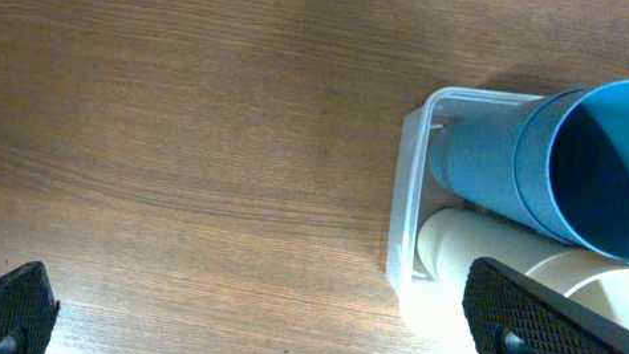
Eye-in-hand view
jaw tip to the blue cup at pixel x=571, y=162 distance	27.8 centimeters
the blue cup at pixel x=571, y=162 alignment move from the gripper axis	right by 20.4 centimeters and down by 7.1 centimeters
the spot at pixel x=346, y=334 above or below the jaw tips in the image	below
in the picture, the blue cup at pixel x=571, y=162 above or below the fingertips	above
